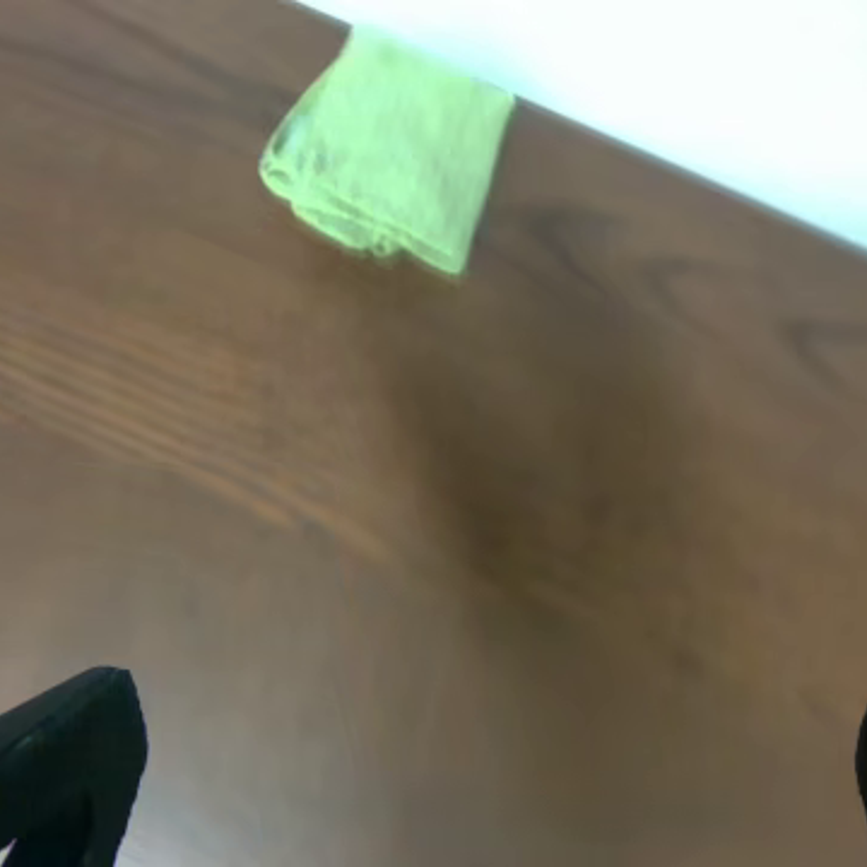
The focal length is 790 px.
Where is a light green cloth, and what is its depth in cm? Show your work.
Location: (384, 145)
Edges: (291, 109), (485, 195)
Size in pixels = sqrt((485 - 291)^2 + (195 - 109)^2) = 212 px
Real size ≈ 13.4 cm
Depth = focal length * real size / size in pixels = 790 * 13.4 / 212 = 49.9 cm
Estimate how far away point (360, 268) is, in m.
0.488
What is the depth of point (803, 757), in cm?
44.2
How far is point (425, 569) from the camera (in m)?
0.430
